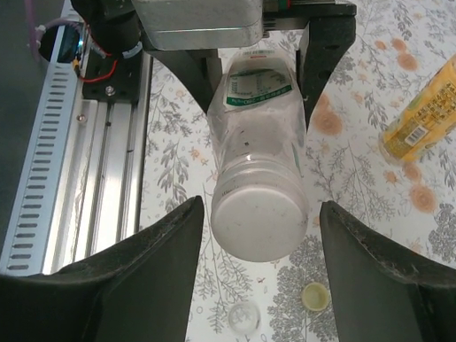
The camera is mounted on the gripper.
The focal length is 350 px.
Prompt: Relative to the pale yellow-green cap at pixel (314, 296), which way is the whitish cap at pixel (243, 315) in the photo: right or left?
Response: Left

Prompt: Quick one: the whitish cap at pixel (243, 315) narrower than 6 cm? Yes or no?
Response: Yes

